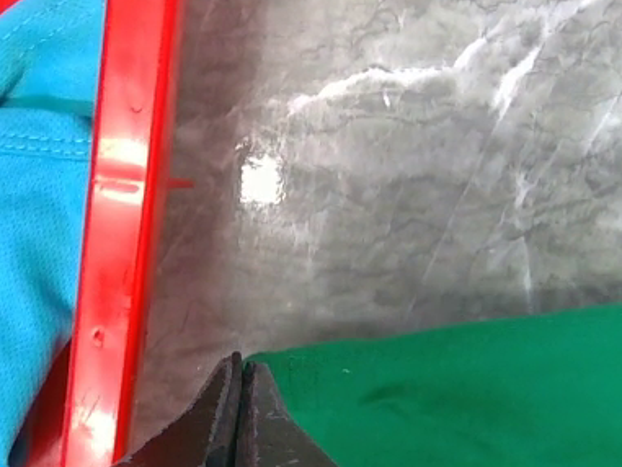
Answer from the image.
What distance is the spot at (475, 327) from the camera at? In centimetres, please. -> Around 20.7 centimetres
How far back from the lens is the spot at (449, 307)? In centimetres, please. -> Around 20.7 centimetres
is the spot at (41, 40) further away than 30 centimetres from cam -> Nope
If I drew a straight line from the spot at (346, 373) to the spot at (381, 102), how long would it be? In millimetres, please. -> Around 88 millimetres
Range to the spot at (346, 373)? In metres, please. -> Around 0.213 metres
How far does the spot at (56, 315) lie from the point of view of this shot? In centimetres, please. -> Around 17.9 centimetres
